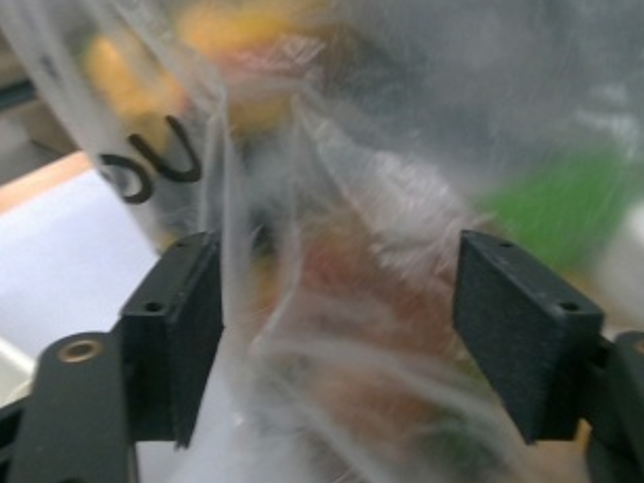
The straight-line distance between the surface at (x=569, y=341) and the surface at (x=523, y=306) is 10 mm.
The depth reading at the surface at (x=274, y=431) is 231 mm.
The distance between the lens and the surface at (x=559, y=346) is 72 mm.
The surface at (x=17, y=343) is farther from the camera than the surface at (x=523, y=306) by 197 mm.
